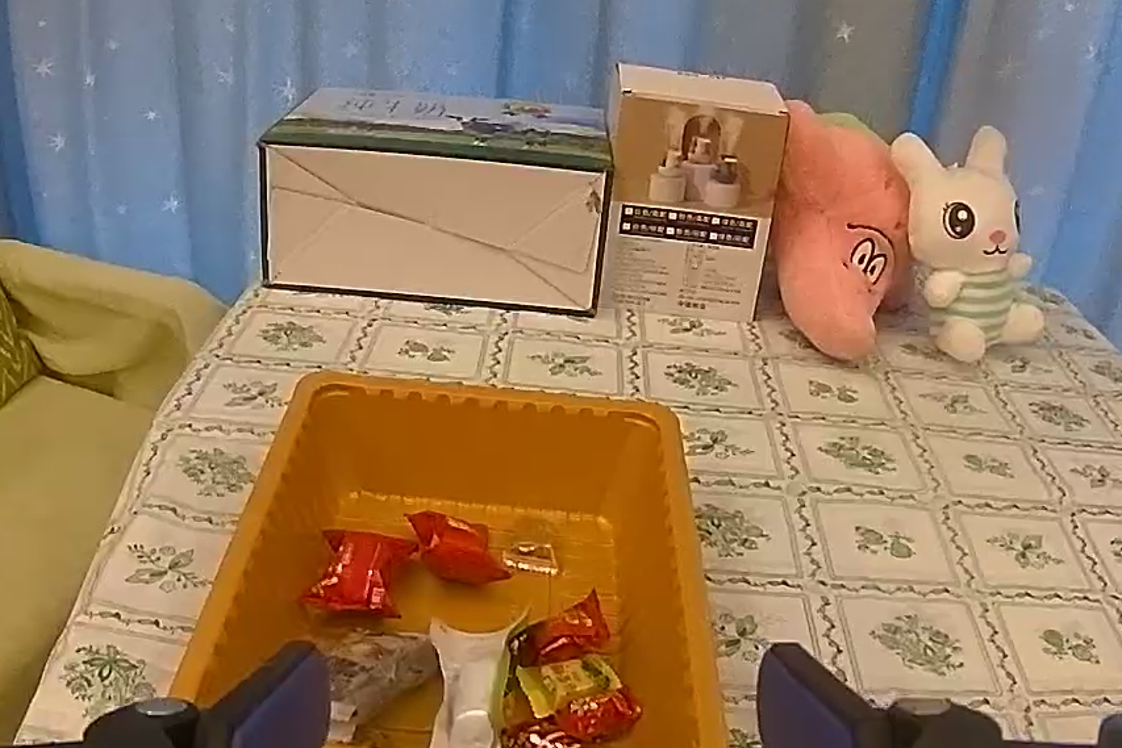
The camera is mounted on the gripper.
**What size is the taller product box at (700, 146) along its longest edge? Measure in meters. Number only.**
0.196

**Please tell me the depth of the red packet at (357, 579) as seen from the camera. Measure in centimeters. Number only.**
46.7

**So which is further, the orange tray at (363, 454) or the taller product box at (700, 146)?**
taller product box

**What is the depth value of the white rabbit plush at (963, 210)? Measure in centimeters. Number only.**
73.2

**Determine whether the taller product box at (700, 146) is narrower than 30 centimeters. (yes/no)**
yes

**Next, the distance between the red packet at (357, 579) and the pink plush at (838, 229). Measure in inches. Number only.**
20.1

